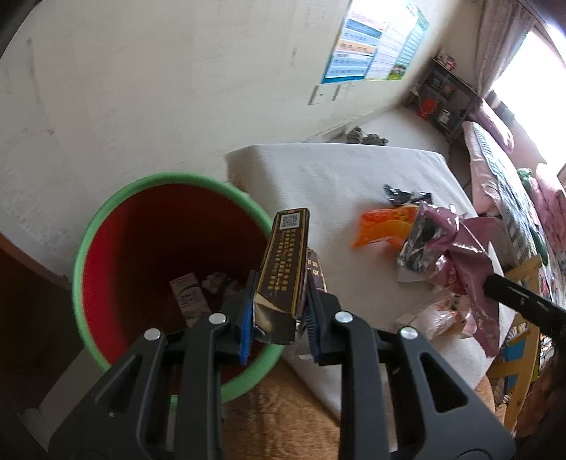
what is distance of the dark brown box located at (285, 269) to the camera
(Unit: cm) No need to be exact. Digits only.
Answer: 10
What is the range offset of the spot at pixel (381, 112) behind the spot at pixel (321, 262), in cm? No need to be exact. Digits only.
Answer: 126
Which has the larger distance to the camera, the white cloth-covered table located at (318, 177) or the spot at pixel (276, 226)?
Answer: white cloth-covered table located at (318, 177)
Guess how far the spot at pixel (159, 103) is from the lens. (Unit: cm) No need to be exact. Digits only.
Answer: 32
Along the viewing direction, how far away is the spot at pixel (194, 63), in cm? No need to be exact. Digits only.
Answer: 31
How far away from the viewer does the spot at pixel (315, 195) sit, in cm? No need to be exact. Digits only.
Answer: 30
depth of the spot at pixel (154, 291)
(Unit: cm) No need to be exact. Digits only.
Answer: 32
